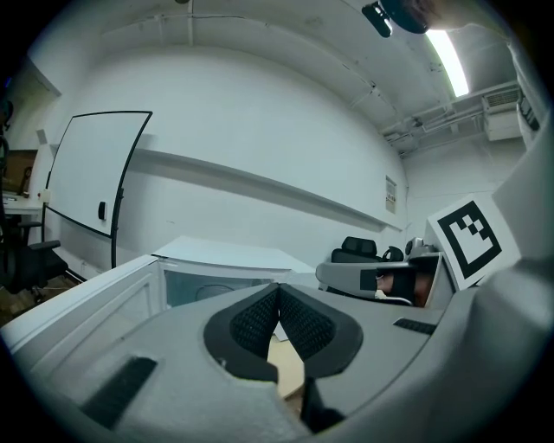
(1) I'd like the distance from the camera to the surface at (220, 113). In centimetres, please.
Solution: 83.7 cm
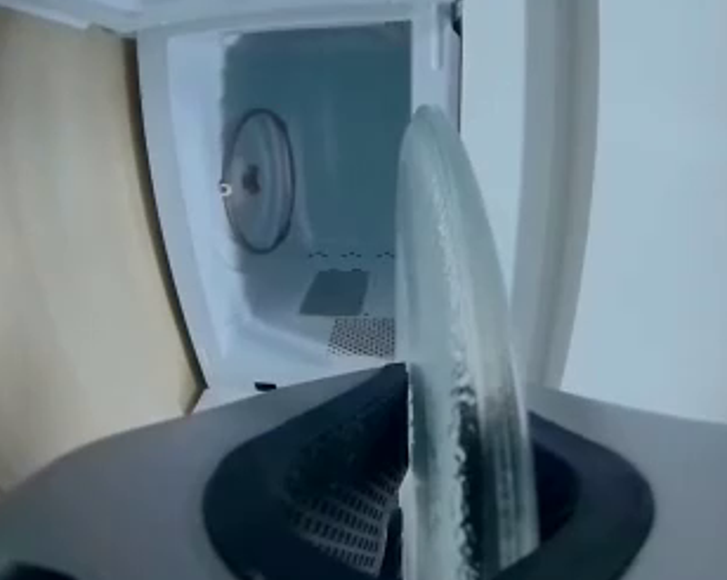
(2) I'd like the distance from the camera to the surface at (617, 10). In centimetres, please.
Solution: 58.3 cm
